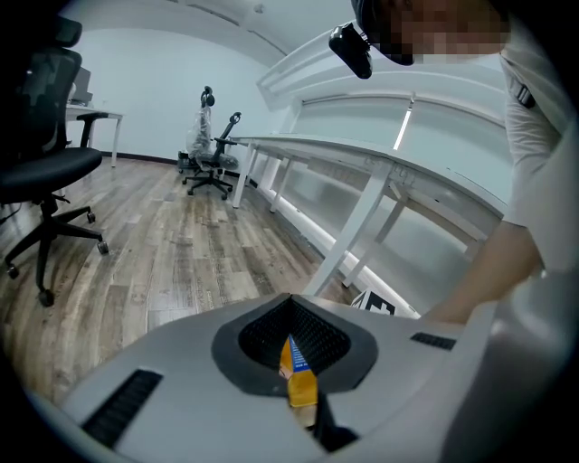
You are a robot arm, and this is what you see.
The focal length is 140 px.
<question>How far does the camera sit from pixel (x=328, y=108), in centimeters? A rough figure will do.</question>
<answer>149</answer>
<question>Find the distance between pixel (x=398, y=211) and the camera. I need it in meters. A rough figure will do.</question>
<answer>0.70</answer>
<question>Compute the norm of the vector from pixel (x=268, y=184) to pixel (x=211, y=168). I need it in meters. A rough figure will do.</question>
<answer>1.21</answer>
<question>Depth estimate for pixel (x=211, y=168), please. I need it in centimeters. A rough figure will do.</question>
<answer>132</answer>
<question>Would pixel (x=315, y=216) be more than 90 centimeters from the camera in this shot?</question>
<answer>yes</answer>
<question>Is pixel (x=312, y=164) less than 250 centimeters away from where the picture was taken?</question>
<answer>yes</answer>
